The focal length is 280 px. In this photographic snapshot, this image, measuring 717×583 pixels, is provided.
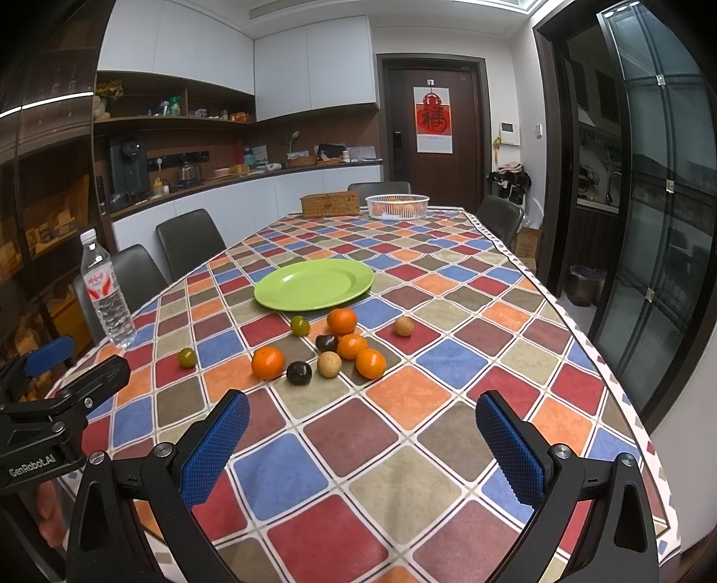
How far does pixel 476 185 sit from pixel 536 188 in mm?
689

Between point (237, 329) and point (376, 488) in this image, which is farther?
point (237, 329)

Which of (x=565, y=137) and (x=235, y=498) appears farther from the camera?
(x=565, y=137)

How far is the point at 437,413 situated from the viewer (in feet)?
0.819

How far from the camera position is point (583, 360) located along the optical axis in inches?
11.01

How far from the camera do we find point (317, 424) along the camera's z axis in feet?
0.812

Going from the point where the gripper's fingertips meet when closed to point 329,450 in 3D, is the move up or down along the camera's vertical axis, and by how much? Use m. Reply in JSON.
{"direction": "down", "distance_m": 0.088}

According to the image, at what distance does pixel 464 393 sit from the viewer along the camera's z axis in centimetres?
26.7

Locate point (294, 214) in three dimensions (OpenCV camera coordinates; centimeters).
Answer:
(-34.7, -48.2, 131.9)

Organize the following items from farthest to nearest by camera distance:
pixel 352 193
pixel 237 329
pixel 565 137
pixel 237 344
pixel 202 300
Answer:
pixel 565 137, pixel 352 193, pixel 202 300, pixel 237 329, pixel 237 344

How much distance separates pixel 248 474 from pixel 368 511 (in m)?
0.108

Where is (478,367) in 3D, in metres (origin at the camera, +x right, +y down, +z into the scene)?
(0.136, 0.068, 0.300)

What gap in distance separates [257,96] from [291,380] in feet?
8.156

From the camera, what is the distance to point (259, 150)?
2196 millimetres

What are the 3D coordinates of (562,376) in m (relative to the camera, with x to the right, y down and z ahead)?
(0.243, 0.082, 0.265)

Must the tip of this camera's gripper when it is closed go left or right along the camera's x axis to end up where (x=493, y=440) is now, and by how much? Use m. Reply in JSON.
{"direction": "right", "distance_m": 0.048}

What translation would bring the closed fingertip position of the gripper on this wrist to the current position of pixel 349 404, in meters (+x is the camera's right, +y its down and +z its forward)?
(-0.014, 0.060, 0.139)

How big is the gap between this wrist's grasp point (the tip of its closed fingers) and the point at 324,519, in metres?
0.129

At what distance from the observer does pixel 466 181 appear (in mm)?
2300

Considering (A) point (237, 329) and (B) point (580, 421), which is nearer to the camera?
(B) point (580, 421)

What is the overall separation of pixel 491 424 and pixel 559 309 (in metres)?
0.407

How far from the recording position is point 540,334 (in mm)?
342

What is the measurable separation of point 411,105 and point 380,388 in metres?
2.653

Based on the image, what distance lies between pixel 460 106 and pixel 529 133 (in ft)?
2.365

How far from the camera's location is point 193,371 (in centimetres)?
31.7

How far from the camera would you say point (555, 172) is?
55.94 inches

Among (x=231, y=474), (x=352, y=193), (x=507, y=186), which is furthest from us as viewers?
(x=507, y=186)
